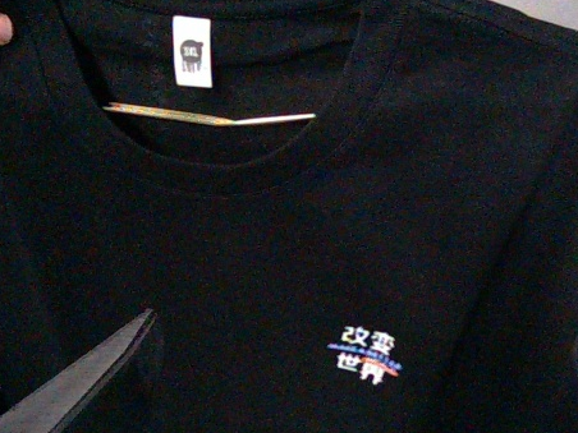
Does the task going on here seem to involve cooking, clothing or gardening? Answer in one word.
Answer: Clothing
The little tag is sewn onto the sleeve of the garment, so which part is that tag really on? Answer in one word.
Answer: Neckline
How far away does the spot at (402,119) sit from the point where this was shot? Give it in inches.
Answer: Depth: 9.6 in.
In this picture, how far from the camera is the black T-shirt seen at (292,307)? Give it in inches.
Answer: 12.4 in.
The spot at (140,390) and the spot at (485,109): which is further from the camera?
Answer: That's the spot at (485,109).
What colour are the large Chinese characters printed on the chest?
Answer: The large Chinese characters are white.
